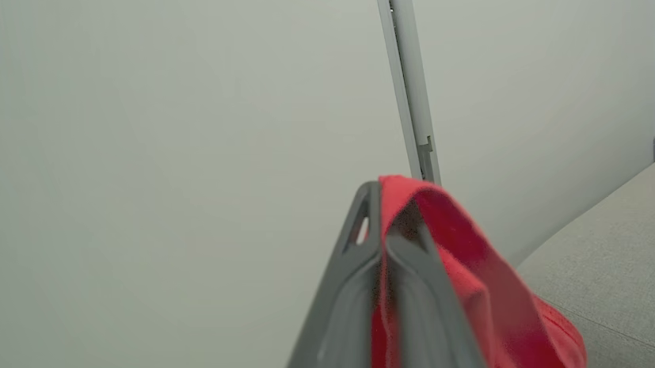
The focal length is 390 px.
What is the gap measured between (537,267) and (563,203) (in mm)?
626

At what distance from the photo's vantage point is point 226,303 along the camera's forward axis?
0.65 meters

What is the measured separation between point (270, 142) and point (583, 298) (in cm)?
49.7

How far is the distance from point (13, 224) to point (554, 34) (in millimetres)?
1105

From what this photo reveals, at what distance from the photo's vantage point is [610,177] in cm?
114.8

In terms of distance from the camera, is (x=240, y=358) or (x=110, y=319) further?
(x=240, y=358)

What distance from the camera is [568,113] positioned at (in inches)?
38.62

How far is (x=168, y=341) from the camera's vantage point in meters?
0.61

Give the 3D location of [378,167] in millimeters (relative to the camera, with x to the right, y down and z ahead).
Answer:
(97, -32, 732)

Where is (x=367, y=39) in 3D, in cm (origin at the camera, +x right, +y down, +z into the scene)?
(7.0, -25.8, 67.7)

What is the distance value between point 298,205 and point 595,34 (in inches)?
38.49

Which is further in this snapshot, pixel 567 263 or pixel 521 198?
pixel 521 198

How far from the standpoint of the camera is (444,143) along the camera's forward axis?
79.9cm

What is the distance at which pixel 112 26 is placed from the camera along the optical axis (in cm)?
51.8

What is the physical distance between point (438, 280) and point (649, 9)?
1589 mm

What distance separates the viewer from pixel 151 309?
0.60 m

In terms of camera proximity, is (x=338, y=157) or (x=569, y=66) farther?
(x=569, y=66)

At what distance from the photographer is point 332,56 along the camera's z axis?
65.4 cm

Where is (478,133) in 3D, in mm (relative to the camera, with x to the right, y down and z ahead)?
(342, -115, 837)

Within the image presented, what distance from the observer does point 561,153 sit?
99.4 centimetres

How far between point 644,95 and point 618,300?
114.5 cm

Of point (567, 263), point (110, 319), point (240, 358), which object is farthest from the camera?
point (240, 358)

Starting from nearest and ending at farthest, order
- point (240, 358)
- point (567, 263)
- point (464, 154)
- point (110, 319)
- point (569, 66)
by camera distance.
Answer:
point (567, 263)
point (110, 319)
point (240, 358)
point (464, 154)
point (569, 66)
